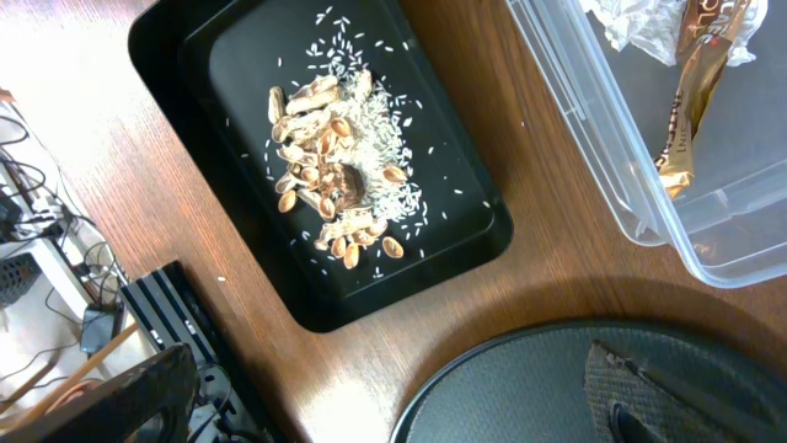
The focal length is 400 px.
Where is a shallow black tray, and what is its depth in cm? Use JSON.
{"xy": [209, 44], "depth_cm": 31.3}
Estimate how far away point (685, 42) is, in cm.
24.2
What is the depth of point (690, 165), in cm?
25.5
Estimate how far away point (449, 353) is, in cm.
35.4
